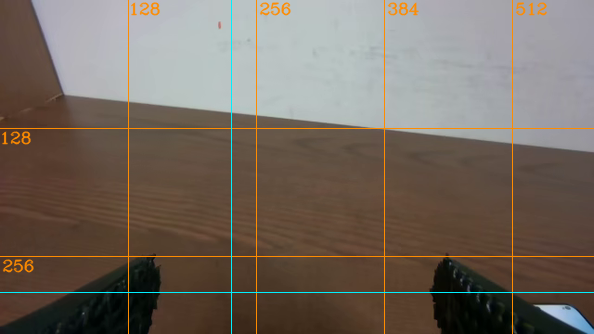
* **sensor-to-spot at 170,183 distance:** 16.1 inches
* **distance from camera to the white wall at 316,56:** 21.7 inches
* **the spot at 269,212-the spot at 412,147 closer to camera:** The spot at 269,212
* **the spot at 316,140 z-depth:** 21.6 inches
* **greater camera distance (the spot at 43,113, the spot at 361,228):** The spot at 43,113
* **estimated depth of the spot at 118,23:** 21.7 inches
